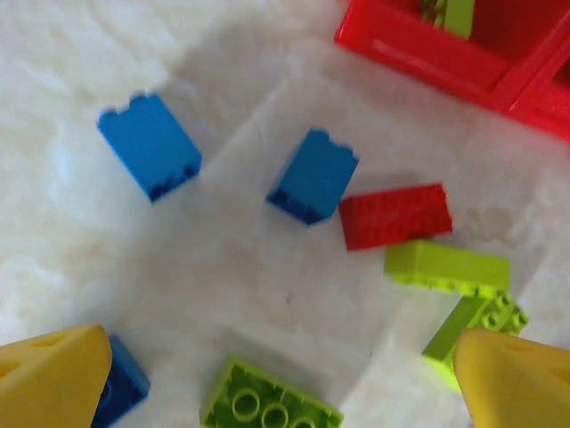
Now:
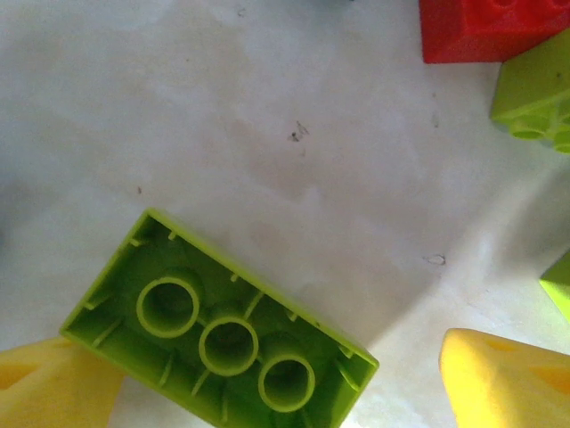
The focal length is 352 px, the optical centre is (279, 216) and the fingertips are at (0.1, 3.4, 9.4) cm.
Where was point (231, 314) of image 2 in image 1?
[274, 404]
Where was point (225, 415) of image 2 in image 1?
out of view
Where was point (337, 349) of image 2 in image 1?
[323, 412]
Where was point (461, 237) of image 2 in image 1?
[379, 338]
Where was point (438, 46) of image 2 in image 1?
[353, 243]
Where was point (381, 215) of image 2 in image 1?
[335, 334]
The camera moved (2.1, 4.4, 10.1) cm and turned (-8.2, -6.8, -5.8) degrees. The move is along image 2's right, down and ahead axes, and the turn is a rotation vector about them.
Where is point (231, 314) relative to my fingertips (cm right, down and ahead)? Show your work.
Match in image 1: (274, 404)
Lens distortion: small
With the camera's turn undone = (274, 404) rotated by (8.2, 6.8, 5.8) degrees = (299, 345)
Disparity in x = 299 - 231 = 68 px
Pixels from centre = 299 - 279 = 20 px
Depth = (focal length · move right - pixels from centre · move ahead) / disparity = (352 · 2.1 - 20 · 10.1) / 68 = (739.2 - 202) / 68 = 537.2 / 68 = 7.9 cm
Right of the camera = (x - centre x) · depth / focal length = (231 - 279) · 7.9 / 352 = -1.1 cm
Down from the camera = (y - centre y) · depth / focal length = (314 - 216) · 7.9 / 352 = 2.2 cm
From the fingertips = (right, down, depth) - fingertips = (-1.1, 2.2, 7.9) - (0.1, 3.4, 9.4) = (-1.2, -1.2, -1.5) cm
Between the fingers? maybe
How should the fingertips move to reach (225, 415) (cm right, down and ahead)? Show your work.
Match in image 1: out of view, so can't triangulate
Depth ≈ 7.8 cm
Right of the camera = (x - centre x) · depth / focal length = (225 - 279) · 7.8 / 352 = -1.2 cm
Down from the camera = (y - centre y) · depth / focal length = (415 - 216) · 7.8 / 352 = 4.4 cm
From the fingertips = (right, down, depth) - fingertips = (-1.2, 4.4, 7.8) - (0.1, 3.4, 9.4) = (-1.3, 1.0, -1.6) cm
Between the fingers? yes
